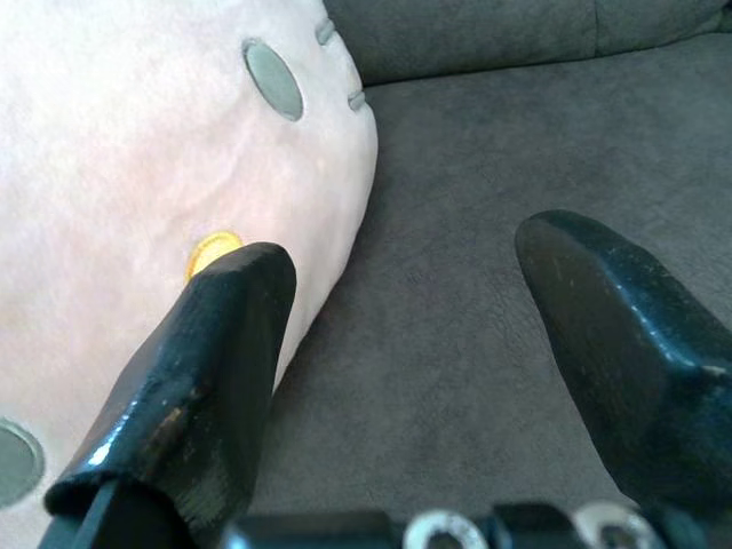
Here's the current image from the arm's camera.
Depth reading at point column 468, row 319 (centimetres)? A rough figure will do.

29

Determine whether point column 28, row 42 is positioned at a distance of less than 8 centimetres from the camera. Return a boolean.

False

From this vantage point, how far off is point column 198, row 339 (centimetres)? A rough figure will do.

6

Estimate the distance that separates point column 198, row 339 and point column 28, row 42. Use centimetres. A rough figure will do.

15

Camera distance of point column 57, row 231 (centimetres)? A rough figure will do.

15

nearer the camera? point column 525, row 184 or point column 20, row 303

point column 20, row 303

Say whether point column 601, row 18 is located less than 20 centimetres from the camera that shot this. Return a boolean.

False

